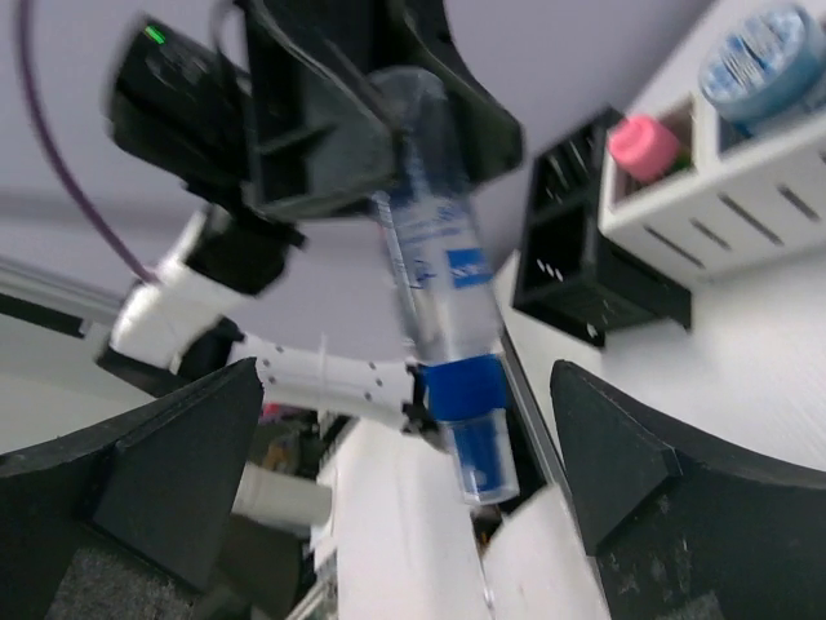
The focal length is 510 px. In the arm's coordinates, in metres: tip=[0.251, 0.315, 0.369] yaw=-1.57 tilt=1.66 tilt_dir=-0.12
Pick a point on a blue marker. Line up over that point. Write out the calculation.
Blue marker: pixel (439, 258)
Going straight down, the gripper lands: right of the image
Gap right in the image ≈ 0.030 m, after correcting for the viewing angle (in raw pixels, the point is left of the landing spot)
Gap up in the image ≈ 0.015 m
Image right, in the arm's axes = (cos(yaw), sin(yaw)) = (cos(-1.57), sin(-1.57)) = (0.001, -1.000)
Image up, in the arm's axes = (-sin(yaw), cos(yaw)) = (1.000, 0.001)
Move = gap right · image right + gap up · image up = 0.030 · (0.001, -1.000) + 0.015 · (1.000, 0.001) = (0.015, -0.030) m
New position = tip + move = (0.251, 0.315) + (0.015, -0.030) = (0.266, 0.285) m
Distance to move = √(0.015² + (-0.030)²) = 0.034 m
Lined up already (within 0.02 m)? 0.034 ≥ 0.02, so no
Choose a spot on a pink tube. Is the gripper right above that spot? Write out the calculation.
Pink tube: pixel (642, 145)
Going straight down, the gripper lands: right of the image
Gap right in the image ≈ 0.058 m, after correcting for the viewing angle (in raw pixels, the point is left of the landing spot)
Gap up in the image ≈ 0.275 m
Image right, in the arm's axes = (cos(yaw), sin(yaw)) = (cos(-1.57), sin(-1.57)) = (0.001, -1.000)
Image up, in the arm's axes = (-sin(yaw), cos(yaw)) = (1.000, 0.001)
Move = gap right · image right + gap up · image up = 0.058 · (0.001, -1.000) + 0.275 · (1.000, 0.001) = (0.275, -0.058) m
New position = tip + move = (0.251, 0.315) + (0.275, -0.058) = (0.526, 0.257) m
Distance to move = √(0.275² + (-0.058)²) = 0.281 m
Lined up (within 0.02 m)? 0.281 ≥ 0.02, so no
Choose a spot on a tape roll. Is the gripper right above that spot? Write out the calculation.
Tape roll: pixel (762, 58)
Going straight down, the gripper lands: right of the image
Gap right in the image ≈ 0.141 m, after correcting for the viewing angle (in raw pixels, the point is left of the landing spot)
Gap up in the image ≈ 0.225 m
Image right, in the arm's axes = (cos(yaw), sin(yaw)) = (cos(-1.57), sin(-1.57)) = (0.001, -1.000)
Image up, in the arm's axes = (-sin(yaw), cos(yaw)) = (1.000, 0.001)
Move = gap right · image right + gap up · image up = 0.141 · (0.001, -1.000) + 0.225 · (1.000, 0.001) = (0.225, -0.141) m
New position = tip + move = (0.251, 0.315) + (0.225, -0.141) = (0.476, 0.174) m
Distance to move = √(0.225² + (-0.141)²) = 0.266 m
Lined up (within 0.02 m)? 0.266 ≥ 0.02, so no
